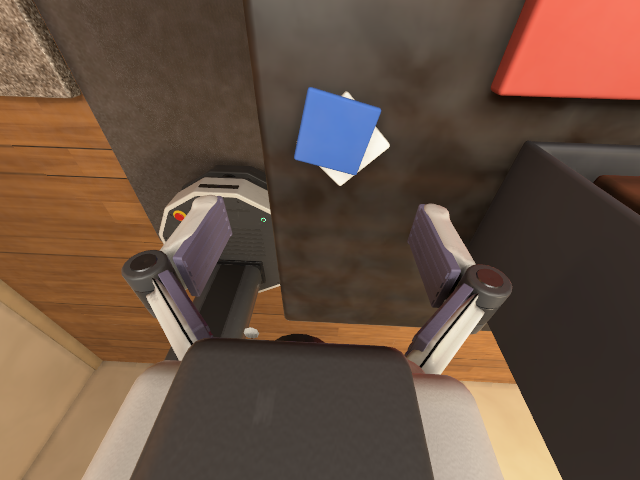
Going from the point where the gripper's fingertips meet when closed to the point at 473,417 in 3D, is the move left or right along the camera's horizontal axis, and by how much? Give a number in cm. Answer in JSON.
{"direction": "right", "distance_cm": 2.9}

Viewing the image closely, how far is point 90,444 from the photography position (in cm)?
203.9

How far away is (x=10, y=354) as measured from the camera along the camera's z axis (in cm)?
178.0

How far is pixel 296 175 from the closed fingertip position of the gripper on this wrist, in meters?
0.092

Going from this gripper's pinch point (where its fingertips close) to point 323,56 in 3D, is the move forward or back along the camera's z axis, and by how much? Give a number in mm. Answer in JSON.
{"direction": "forward", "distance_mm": 24}

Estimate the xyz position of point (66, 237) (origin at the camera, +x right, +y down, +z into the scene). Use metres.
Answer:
(-1.377, -0.014, 1.404)

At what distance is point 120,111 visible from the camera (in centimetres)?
94.6

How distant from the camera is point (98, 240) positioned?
4.621ft

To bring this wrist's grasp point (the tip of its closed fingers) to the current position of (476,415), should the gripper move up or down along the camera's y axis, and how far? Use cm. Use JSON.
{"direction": "down", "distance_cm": 4.4}

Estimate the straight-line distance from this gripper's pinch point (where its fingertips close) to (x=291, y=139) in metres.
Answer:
0.090

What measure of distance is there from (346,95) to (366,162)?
49 millimetres

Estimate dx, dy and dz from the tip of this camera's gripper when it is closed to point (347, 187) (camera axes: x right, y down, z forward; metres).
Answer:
(0.024, -0.033, 0.084)

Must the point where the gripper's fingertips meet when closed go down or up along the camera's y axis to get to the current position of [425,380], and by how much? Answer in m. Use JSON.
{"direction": "down", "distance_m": 0.040}

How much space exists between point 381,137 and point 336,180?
1.83 inches

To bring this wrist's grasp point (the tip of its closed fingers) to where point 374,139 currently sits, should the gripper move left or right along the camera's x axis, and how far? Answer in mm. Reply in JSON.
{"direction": "right", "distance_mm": 39}

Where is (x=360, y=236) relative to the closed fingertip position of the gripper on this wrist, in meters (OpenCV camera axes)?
(0.040, 0.008, 0.120)

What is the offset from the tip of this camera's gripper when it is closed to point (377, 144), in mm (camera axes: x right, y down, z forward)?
(42, -58, 53)

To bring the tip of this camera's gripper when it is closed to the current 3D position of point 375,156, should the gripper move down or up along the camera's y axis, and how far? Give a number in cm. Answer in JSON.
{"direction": "up", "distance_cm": 5.1}

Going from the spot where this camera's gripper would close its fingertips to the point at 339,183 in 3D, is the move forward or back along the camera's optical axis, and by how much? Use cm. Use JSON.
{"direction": "forward", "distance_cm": 7.5}
